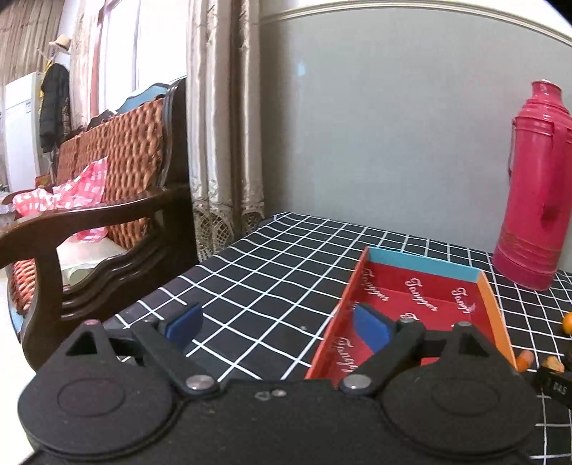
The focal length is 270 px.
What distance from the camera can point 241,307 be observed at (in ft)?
1.043

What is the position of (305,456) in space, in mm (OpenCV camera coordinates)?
(5, 40, 38)

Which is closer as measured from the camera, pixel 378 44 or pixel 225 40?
pixel 378 44

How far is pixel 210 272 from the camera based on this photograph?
39.3 centimetres

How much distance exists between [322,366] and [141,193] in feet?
2.149

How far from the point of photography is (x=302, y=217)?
0.621 meters

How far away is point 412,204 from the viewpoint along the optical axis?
1.712 feet

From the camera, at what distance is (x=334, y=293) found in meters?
0.343

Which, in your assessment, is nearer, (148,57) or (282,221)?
(282,221)

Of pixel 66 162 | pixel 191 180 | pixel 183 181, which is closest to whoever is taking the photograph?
pixel 191 180

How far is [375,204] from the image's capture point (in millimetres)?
569

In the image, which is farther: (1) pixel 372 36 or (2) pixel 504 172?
(1) pixel 372 36

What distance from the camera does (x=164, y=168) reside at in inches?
26.69

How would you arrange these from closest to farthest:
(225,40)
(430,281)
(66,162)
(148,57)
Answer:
(430,281) < (225,40) < (148,57) < (66,162)

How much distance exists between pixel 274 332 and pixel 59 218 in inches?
19.64

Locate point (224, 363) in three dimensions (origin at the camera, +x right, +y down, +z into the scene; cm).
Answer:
(-5.5, 11.5, 23.5)

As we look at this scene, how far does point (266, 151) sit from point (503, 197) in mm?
585

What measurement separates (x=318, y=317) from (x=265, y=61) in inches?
24.83

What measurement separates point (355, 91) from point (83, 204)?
99.0cm

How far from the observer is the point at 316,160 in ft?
2.001

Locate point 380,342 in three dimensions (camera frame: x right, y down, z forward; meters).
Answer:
(0.042, 0.042, 0.103)

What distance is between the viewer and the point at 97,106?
1.240 metres

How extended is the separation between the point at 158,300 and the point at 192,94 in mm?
486
